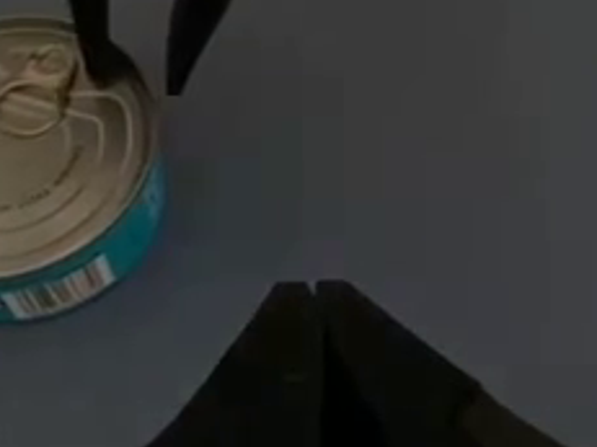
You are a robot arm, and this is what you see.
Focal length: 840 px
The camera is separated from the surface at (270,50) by 0.280 m.
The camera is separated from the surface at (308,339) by 0.087 m.
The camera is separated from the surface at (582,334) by 0.237 m.
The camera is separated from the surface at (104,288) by 0.239 m.
